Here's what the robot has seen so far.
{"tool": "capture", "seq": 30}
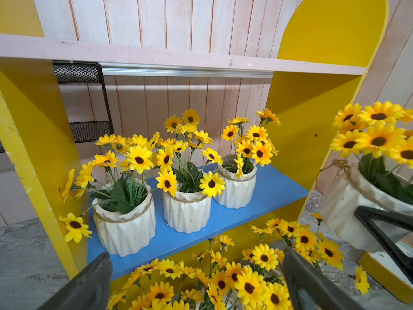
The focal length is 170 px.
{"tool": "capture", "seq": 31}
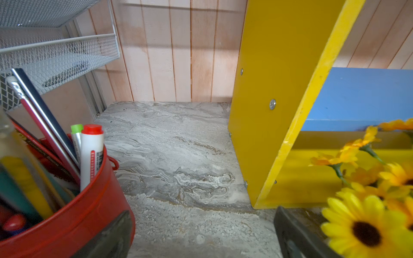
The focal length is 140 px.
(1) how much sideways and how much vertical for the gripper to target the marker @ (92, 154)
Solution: 0.091 m left, 0.019 m up
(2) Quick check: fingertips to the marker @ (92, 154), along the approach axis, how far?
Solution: about 0.036 m
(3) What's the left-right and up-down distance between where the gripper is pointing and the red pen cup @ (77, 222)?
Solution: 0.088 m left, 0.011 m down
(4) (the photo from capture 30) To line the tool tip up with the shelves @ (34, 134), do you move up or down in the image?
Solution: up
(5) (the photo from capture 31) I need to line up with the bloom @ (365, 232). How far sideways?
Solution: 0.086 m right
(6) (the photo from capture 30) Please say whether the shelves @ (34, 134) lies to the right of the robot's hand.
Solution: no
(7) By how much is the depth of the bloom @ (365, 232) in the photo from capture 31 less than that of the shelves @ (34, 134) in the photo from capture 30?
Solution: 0.083 m
